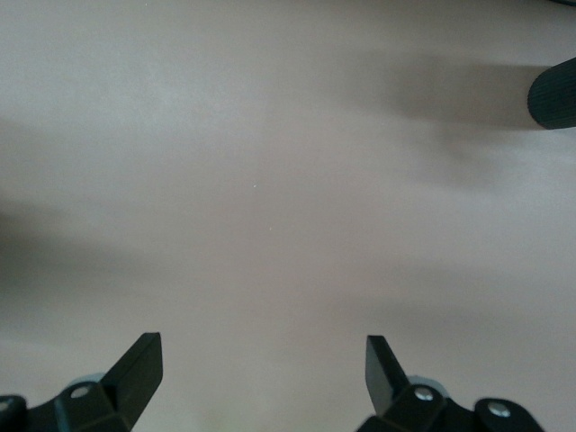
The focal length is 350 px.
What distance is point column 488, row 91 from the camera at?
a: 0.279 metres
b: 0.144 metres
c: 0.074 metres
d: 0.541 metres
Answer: d
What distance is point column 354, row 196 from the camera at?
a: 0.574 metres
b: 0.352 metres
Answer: a
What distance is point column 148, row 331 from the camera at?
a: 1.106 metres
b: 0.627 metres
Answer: b
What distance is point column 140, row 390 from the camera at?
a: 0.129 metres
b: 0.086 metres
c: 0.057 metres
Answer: a
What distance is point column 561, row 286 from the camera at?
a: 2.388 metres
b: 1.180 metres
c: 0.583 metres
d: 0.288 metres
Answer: c
